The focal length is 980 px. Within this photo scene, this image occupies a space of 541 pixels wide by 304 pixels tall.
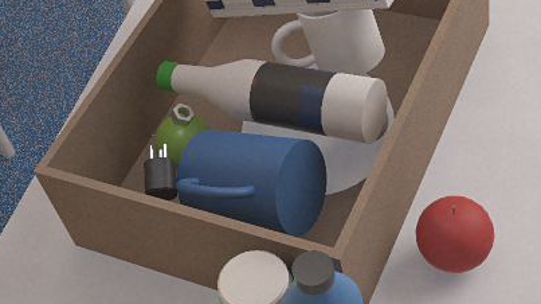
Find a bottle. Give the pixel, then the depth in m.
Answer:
(286,96), 0.902 m

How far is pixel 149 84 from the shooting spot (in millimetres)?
1016

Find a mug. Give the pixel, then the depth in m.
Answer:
[254,179], 0.859 m

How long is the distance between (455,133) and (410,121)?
0.13m

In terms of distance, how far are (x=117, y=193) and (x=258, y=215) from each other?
0.411 feet

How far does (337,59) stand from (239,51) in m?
0.18

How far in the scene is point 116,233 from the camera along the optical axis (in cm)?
91.0

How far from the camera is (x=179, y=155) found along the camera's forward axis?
0.96 metres

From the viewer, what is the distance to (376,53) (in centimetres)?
97.1

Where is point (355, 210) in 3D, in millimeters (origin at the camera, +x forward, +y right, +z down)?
(795, 69, 47)

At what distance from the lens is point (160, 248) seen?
2.930 feet

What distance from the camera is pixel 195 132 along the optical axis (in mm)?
965

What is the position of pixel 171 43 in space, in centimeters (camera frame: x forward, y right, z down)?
(103.7, -10.5, -11.5)

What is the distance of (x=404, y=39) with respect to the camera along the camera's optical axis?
42.22 inches

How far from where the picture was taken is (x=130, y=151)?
1012 mm
